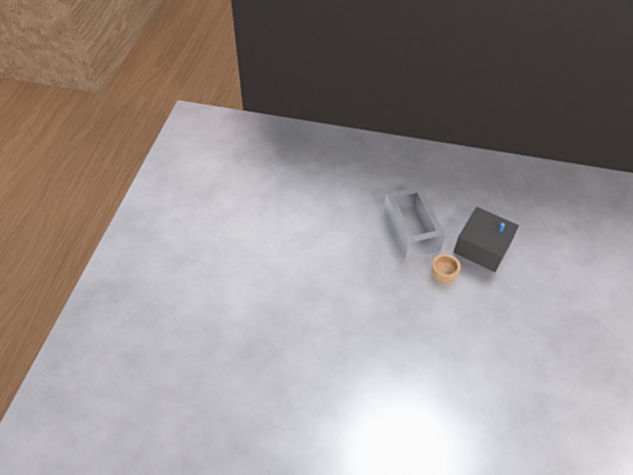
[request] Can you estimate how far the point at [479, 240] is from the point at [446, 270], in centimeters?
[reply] ~5.6cm
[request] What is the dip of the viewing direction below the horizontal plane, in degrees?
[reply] ~53°
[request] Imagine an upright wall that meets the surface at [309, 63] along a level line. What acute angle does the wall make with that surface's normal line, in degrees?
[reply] ~90°
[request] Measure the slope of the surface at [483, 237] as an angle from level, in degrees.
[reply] ~0°
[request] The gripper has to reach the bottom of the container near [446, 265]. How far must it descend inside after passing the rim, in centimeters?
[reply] ~1.2cm
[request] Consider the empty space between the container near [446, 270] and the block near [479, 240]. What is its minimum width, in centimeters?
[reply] ~1.7cm
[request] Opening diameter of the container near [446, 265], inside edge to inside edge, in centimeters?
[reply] ~2.8cm
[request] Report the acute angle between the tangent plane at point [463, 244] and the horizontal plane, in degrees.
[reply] ~89°
